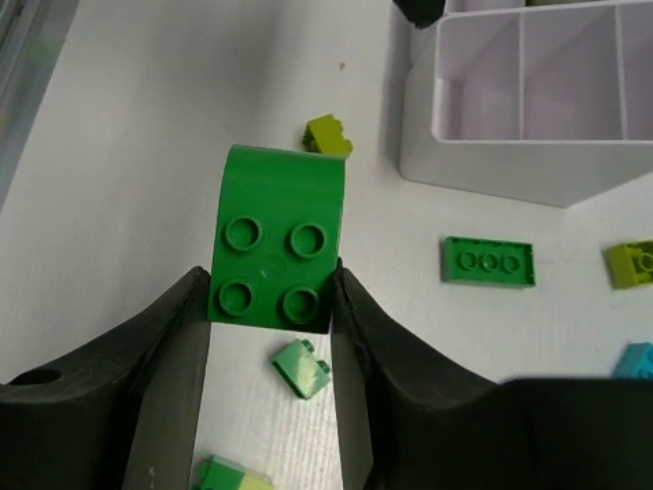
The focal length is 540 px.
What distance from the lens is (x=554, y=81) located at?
1.277ft

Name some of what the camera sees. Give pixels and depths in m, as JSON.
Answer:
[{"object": "brick", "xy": [277, 238], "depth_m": 0.133}, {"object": "tray", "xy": [568, 88], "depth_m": 0.370}]

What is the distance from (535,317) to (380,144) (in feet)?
0.552

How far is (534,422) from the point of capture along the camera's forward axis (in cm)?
3.4

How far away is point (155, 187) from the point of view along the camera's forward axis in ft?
1.201

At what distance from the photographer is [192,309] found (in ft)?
0.378

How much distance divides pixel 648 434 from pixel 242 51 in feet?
1.357

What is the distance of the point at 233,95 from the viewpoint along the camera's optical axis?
0.394 meters

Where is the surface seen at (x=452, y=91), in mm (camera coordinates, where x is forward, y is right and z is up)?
(425, 99, 121)

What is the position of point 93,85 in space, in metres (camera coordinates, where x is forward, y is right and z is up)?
(0.376, -0.169, 0.116)

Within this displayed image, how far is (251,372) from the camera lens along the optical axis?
13.73 inches

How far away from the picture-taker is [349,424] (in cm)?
10.1

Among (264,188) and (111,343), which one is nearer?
(111,343)

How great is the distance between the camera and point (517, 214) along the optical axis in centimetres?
41.5

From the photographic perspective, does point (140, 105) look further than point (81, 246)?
Yes

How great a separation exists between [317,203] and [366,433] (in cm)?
7.0

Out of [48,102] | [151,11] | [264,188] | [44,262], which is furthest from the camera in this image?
[151,11]

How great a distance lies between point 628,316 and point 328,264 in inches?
14.10
